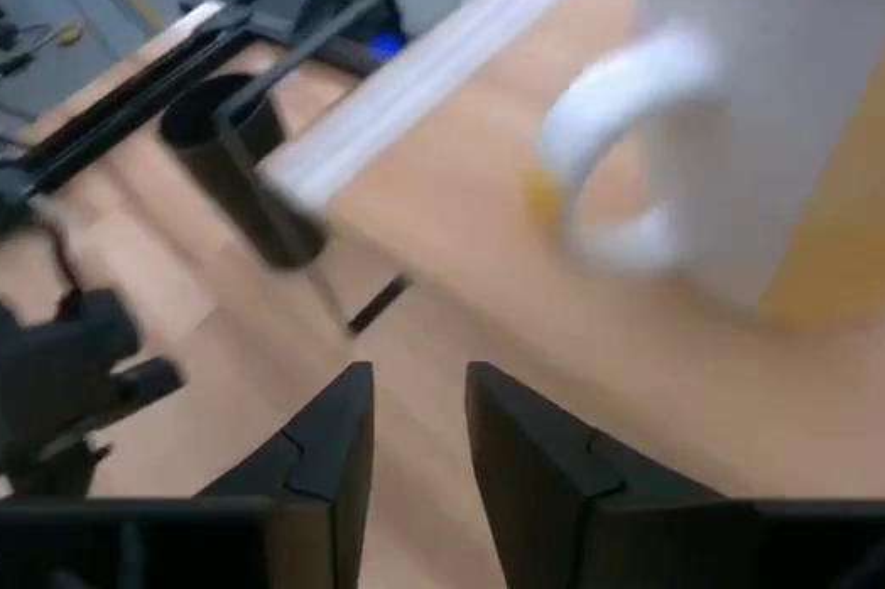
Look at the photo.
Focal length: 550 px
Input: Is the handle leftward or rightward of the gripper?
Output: right
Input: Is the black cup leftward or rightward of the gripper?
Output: left
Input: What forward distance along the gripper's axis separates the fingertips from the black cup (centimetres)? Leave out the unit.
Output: 28.3
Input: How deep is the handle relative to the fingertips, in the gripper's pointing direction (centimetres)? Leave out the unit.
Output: 0.9
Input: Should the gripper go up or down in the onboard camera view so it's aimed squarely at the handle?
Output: up
